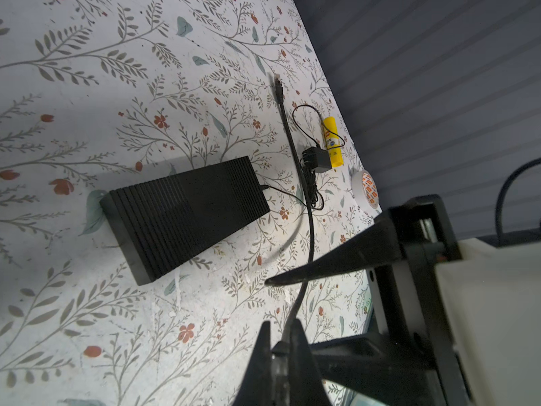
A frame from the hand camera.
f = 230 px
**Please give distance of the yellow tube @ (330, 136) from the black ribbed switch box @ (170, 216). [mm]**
About 370 mm.

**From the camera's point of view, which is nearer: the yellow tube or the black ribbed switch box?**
I'd say the black ribbed switch box.

